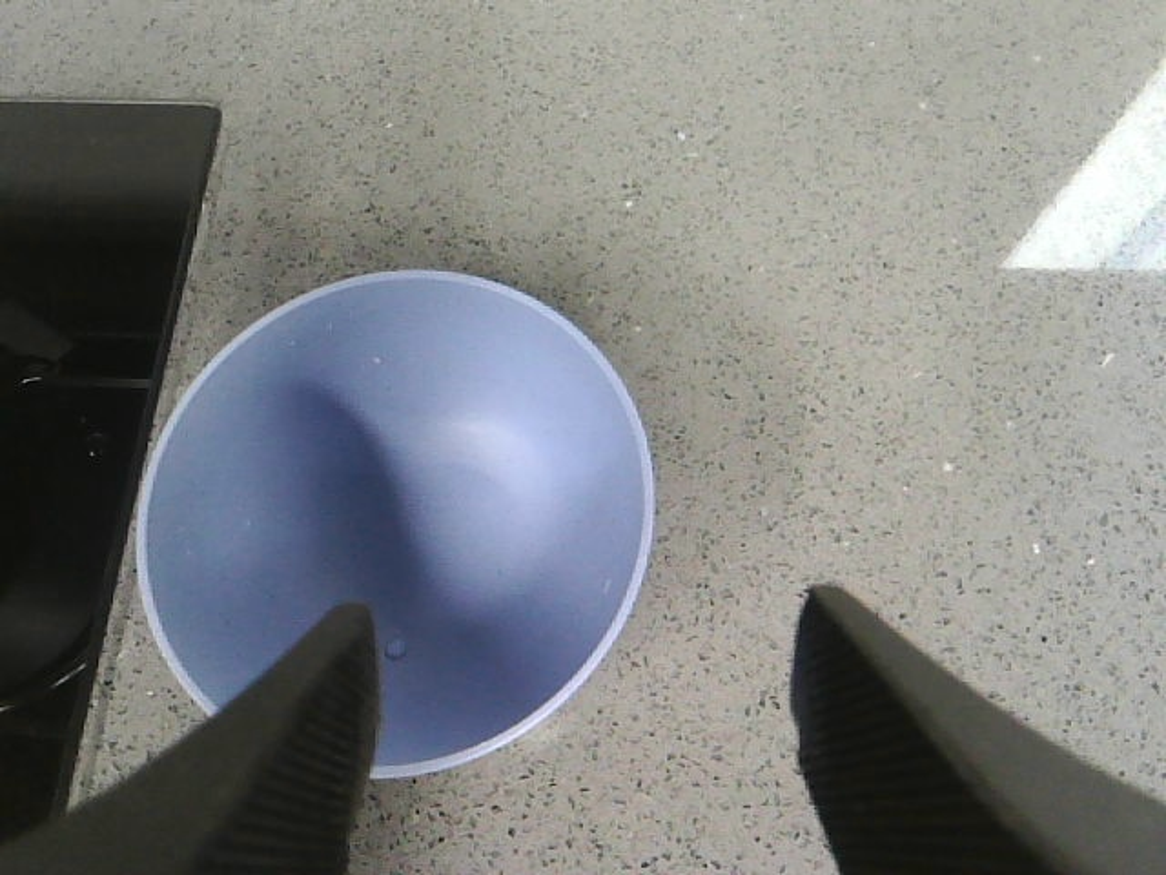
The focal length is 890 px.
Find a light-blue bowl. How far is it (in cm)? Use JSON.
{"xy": [410, 445], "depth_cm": 32.3}
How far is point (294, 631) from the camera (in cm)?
28.6
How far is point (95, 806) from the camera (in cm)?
7.1
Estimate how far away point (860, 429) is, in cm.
33.9
